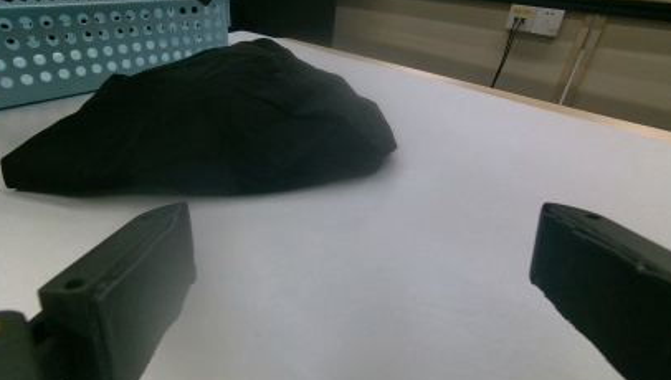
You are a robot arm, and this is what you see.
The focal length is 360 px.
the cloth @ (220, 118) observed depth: 9.1 in
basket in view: 1
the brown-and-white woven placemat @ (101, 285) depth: not in view
